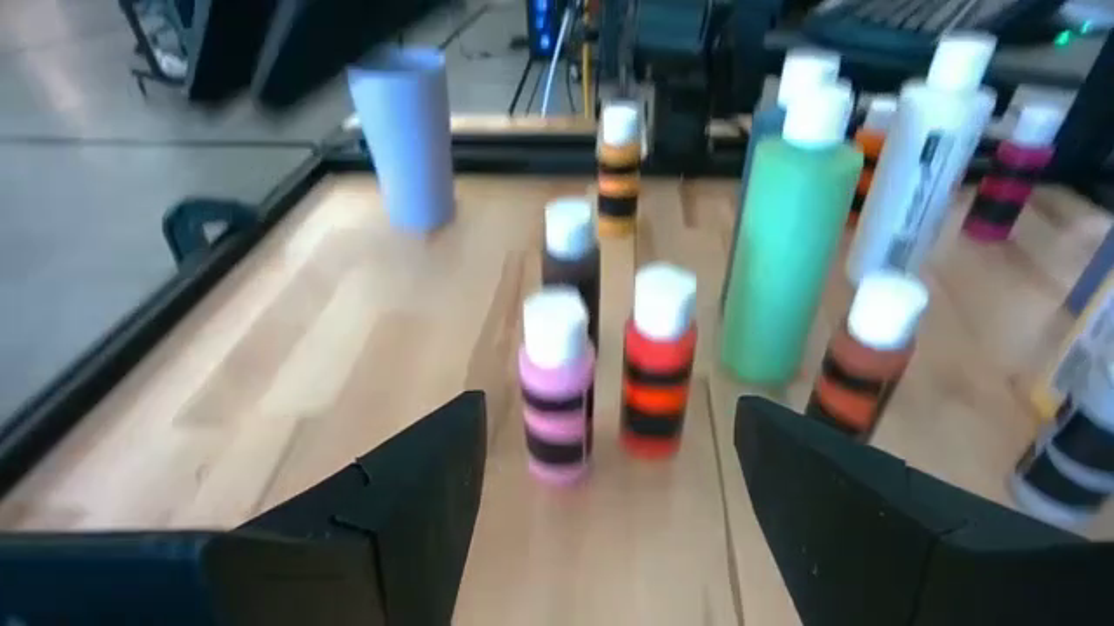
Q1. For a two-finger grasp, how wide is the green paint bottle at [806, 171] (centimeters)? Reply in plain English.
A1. Something like 4.9 cm.

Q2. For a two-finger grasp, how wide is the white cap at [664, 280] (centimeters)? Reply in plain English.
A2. Something like 2.5 cm.

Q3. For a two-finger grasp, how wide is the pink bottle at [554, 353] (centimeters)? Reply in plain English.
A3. Something like 3.0 cm.

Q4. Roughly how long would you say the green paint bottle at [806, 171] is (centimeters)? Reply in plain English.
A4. I'd put the green paint bottle at [806, 171] at 16.5 cm.

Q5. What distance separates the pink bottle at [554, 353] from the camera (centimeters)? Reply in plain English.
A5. Its depth is about 23.1 cm.

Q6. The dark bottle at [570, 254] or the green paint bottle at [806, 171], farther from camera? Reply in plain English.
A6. The dark bottle is the more distant one.

